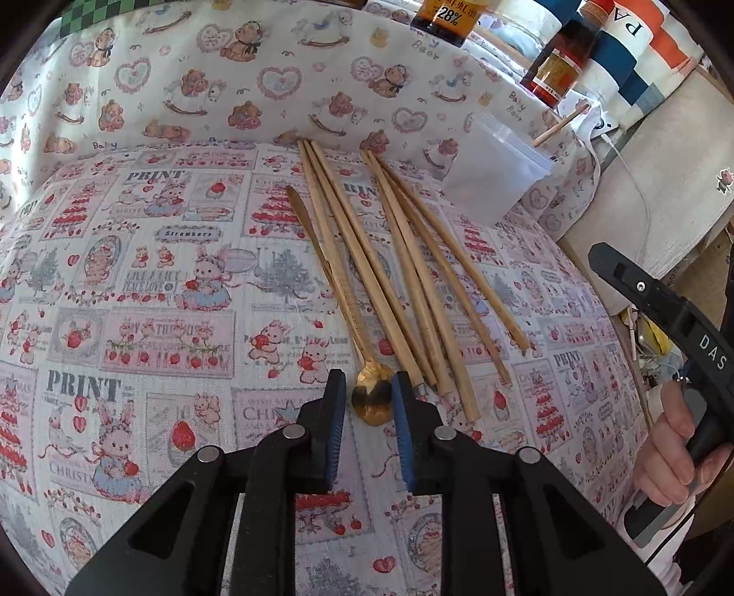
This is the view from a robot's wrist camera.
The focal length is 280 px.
1. Which has the lower depth value, the gold spoon at <372, 400> or pixel <271, 86>?
the gold spoon at <372, 400>
2. Which has the lower depth value, pixel <301, 147> or pixel <137, 380>?
pixel <137, 380>
3. Which has the lower depth value, pixel <280, 246> or pixel <148, 384>?
pixel <148, 384>
4. Which has the lower depth value, pixel <358, 541> or pixel <376, 289>?
pixel <358, 541>
